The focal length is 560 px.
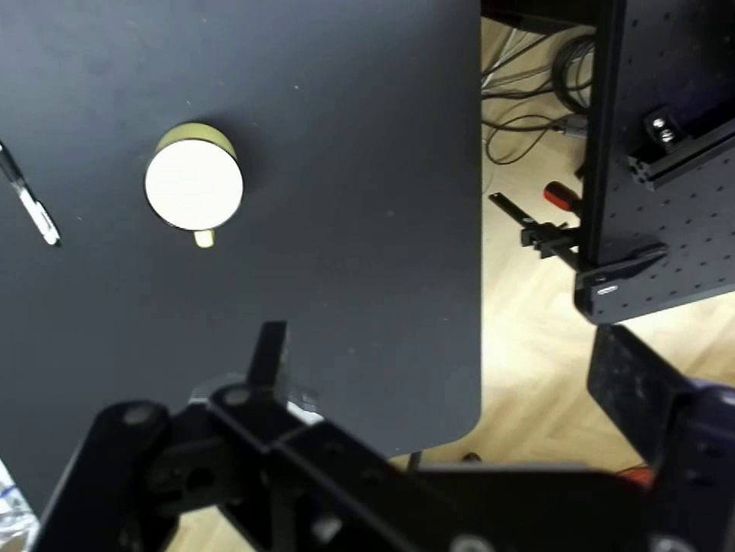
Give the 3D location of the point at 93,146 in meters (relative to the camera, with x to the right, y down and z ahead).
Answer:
(-0.288, -0.135, 0.576)

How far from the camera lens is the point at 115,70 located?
1.798 feet

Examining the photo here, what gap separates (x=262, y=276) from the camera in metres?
0.702

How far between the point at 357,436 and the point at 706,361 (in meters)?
1.946

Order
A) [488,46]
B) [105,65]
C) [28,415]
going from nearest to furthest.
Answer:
[105,65] → [28,415] → [488,46]

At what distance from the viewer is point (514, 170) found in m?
1.687

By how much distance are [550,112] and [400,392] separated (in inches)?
43.27

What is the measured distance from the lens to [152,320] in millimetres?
694

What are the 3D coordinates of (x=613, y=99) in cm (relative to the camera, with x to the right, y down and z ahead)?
(22.5, -16.2, 52.9)

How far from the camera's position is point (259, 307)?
0.724 metres

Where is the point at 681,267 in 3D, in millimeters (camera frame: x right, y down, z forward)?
(355, -10, 658)

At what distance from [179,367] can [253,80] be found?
1.266 feet

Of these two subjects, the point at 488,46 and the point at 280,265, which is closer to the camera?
the point at 280,265

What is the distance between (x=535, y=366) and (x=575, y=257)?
5.064 ft

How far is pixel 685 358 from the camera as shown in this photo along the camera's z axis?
2.255m

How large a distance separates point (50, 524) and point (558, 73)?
1668mm

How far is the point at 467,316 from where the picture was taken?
2.672ft

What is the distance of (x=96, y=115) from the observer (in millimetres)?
563

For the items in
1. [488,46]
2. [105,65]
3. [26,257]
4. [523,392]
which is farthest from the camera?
[523,392]

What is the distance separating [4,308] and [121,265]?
144 mm

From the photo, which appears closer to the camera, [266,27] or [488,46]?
[266,27]

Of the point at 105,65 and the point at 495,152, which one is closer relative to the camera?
the point at 105,65

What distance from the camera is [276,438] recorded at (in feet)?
0.318
